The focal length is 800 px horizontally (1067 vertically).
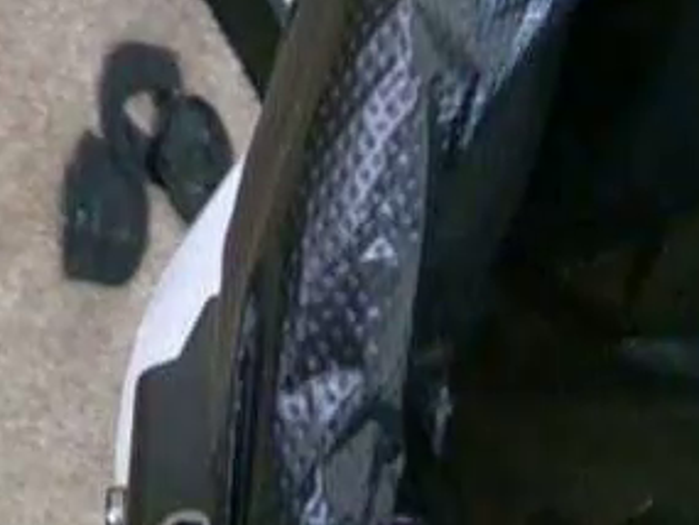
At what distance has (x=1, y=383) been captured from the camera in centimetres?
37.6

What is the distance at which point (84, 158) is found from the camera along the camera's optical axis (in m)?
0.419

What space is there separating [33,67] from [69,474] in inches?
6.48

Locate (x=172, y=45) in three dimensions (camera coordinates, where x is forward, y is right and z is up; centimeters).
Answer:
(46.9, -10.6, 9.7)

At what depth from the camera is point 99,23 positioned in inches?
16.82

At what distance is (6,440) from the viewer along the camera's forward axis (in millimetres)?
377

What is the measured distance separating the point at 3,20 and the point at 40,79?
0.029m

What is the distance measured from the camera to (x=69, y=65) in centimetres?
41.1

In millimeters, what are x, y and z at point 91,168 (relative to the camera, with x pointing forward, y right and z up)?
(422, -142, 40)

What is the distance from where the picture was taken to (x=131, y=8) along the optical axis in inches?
17.48

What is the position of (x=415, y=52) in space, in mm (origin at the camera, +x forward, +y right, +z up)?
(85, 6, 16)

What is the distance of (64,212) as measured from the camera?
0.408 meters

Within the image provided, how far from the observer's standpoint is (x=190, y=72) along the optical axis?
18.92 inches

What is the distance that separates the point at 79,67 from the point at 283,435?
0.376 metres

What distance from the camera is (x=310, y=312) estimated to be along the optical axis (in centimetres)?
8.1

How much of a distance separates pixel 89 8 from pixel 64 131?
5.3 cm
